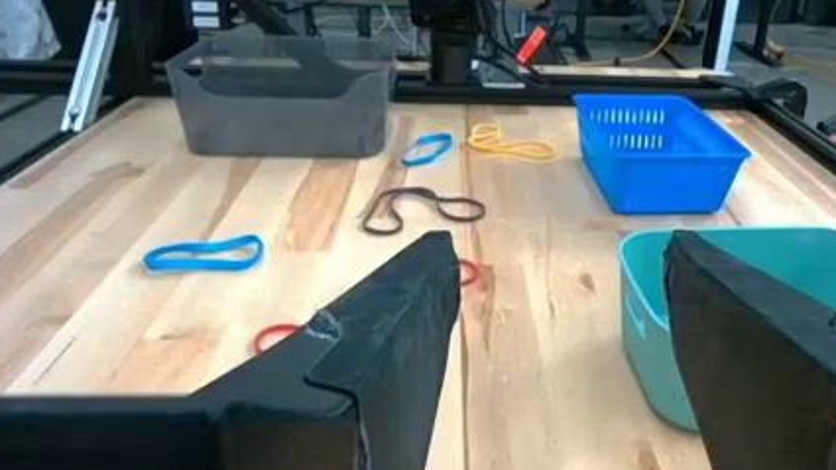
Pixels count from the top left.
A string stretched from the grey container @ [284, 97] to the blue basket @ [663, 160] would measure 32.5 cm.
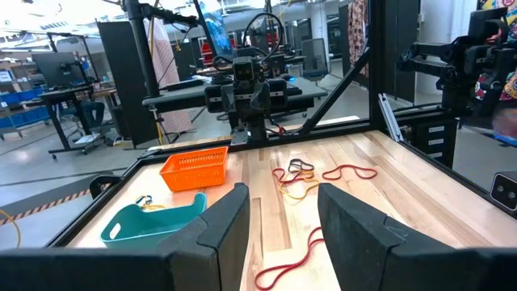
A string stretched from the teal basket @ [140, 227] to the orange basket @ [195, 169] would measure 16.2 cm.
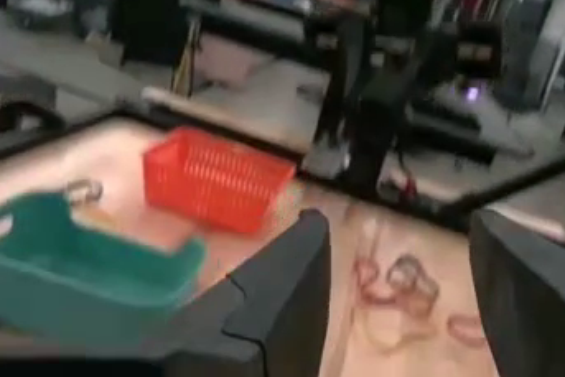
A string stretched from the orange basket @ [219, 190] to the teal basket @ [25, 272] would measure 23.5 cm.
